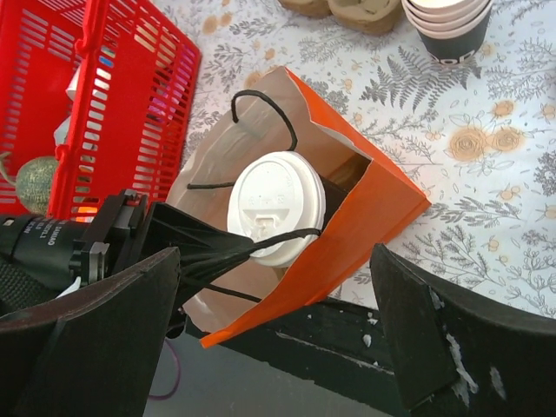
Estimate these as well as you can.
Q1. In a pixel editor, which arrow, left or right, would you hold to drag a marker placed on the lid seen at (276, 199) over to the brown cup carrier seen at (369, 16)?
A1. right

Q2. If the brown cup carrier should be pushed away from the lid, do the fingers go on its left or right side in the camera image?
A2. left

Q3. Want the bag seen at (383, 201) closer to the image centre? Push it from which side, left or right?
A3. right

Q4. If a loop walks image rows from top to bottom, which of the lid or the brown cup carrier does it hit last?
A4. the lid

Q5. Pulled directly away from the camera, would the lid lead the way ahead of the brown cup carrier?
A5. no

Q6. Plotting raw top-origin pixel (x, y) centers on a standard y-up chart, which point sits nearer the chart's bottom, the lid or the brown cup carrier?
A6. the brown cup carrier

